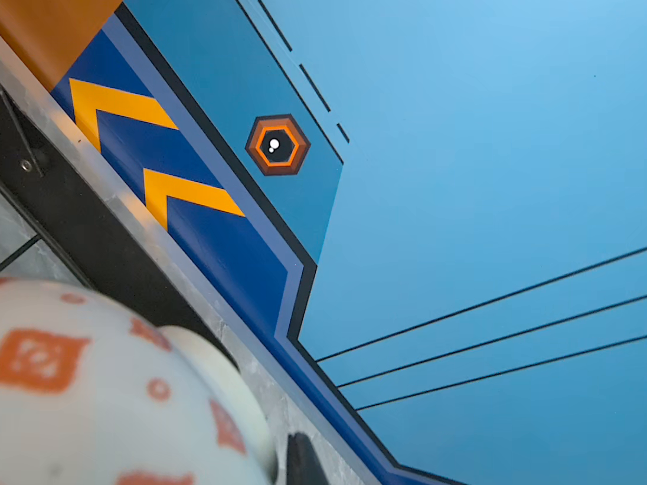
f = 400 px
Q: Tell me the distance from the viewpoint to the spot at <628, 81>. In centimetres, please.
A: 24.8 centimetres
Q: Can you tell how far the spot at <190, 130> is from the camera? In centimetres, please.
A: 28.5 centimetres
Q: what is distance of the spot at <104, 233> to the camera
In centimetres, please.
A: 18.8 centimetres
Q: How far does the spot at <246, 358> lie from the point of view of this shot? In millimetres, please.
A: 334 millimetres
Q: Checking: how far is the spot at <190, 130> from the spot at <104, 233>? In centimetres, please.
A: 12.3 centimetres
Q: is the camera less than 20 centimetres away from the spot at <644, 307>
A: Nope
